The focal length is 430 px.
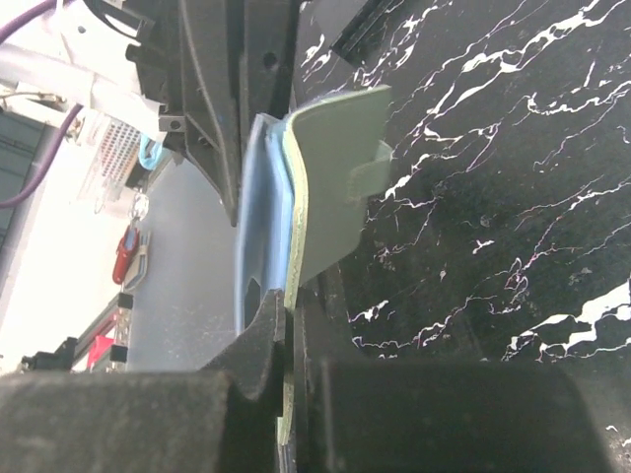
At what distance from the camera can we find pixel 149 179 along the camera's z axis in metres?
0.99

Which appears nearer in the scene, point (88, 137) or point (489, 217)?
point (489, 217)

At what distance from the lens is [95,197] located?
93.8 cm

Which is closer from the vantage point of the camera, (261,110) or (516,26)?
(261,110)

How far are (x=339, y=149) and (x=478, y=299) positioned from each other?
160 millimetres

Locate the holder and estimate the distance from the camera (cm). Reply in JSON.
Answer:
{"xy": [333, 187], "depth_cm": 19.5}

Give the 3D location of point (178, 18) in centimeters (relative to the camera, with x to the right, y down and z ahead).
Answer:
(-6.8, -10.8, 20.8)

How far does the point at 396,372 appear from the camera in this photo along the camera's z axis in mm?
34

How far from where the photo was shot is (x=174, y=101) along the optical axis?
9.76 inches

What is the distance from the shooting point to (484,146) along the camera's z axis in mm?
323

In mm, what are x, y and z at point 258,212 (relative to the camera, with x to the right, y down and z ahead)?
(-23, -10, 170)

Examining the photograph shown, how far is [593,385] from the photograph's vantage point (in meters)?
0.23

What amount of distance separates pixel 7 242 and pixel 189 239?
1.93 m

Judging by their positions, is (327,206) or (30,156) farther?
(30,156)

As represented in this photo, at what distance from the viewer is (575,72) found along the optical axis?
0.29 m

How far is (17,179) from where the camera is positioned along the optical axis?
228.8 centimetres

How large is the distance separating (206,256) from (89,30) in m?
0.36

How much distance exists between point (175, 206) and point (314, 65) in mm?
393
